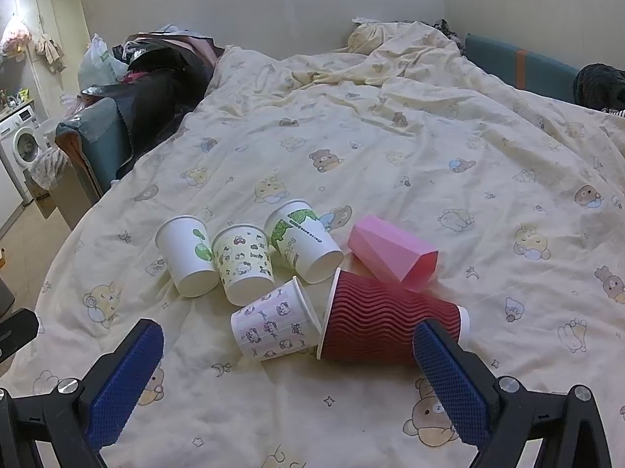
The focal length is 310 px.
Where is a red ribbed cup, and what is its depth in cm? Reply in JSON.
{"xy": [387, 324], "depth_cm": 23.1}
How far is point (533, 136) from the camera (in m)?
0.46
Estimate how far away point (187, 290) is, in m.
0.34
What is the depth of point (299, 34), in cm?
137.6
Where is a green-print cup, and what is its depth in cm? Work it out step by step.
Position in the image: (303, 240)
Edges: (278, 209), (327, 278)
Apparent size = sqrt((327 - 278)^2 + (278 - 209)^2) = 85 px
Actual size ≈ 9.9 cm
Depth = focal length * actual size / apparent size = 310 * 9.9 / 85 = 36.1 cm
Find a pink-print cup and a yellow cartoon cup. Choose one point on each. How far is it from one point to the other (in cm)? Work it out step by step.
Pink-print cup: pixel (273, 327), depth ≈ 25.5 cm
Yellow cartoon cup: pixel (245, 263), depth ≈ 31.5 cm
Offset across the image ≈ 5.9 cm
Depth offset = 31.5 - 25.5 = 6.0 cm
Straight-line distance = sqrt(offset across the image^2 + depth offset^2) = sqrt(5.9^2 + 6.0^2) = 8.4 cm
